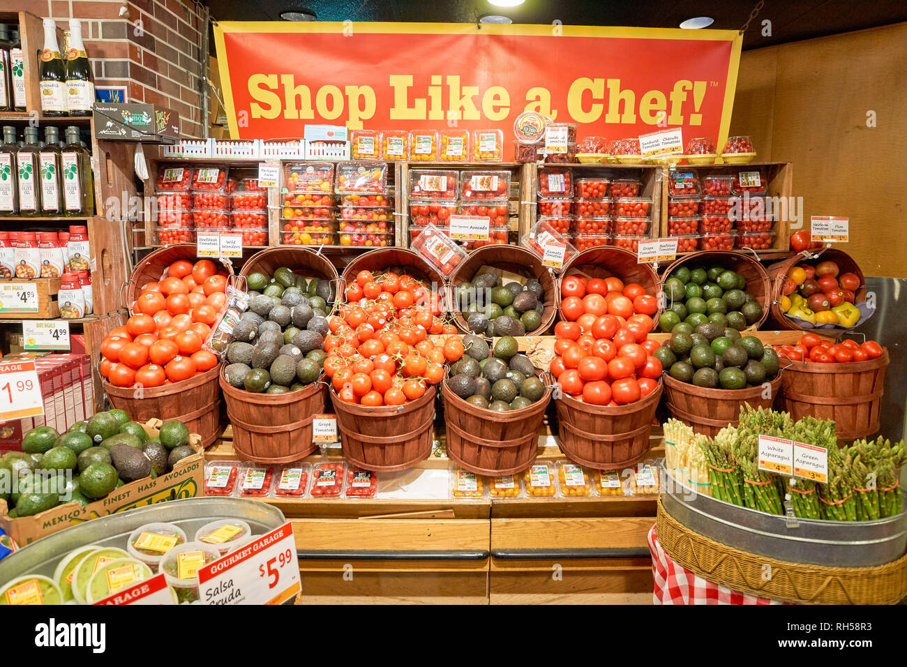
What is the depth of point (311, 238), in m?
3.41
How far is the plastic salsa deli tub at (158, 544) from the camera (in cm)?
155.0
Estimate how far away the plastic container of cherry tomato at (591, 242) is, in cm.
351.8
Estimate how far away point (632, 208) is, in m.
3.55
